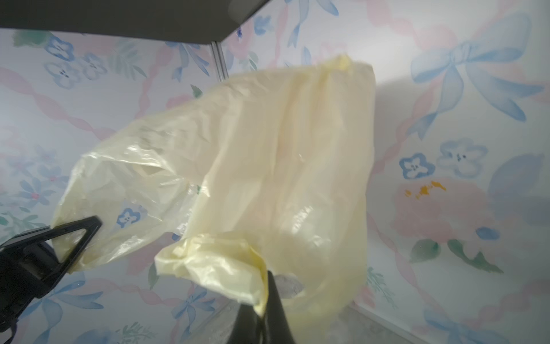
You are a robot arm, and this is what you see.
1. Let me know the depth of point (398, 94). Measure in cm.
It's about 42.1 cm away.
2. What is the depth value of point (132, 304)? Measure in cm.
61.5 cm, roughly.
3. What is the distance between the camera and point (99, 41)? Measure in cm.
It's roughly 53.7 cm from the lens.
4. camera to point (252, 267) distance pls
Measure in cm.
Its depth is about 8.5 cm.
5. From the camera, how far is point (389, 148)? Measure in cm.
The depth is 46.6 cm.
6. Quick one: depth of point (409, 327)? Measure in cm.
Somewhere near 55.6 cm.
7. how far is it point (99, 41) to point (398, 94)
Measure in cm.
roughly 78.2 cm
